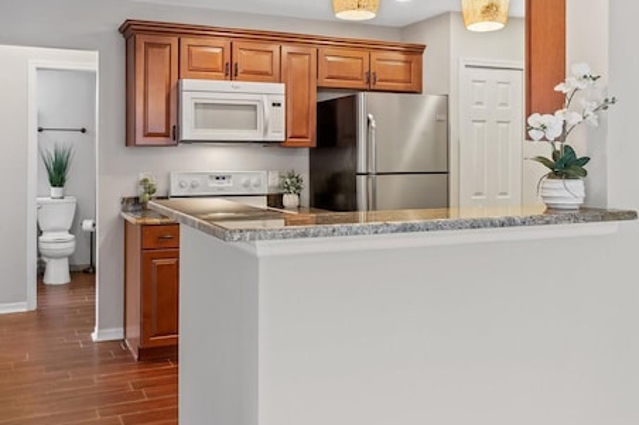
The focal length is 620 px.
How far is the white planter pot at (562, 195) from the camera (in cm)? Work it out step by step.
Endpoints: (539, 193), (585, 193)
True size ≈ 16.1 cm
Apparent size = 585 - 539 = 46 px
Depth = focal length * true size / apparent size = 620 * 16.1 / 46 = 217.0 cm
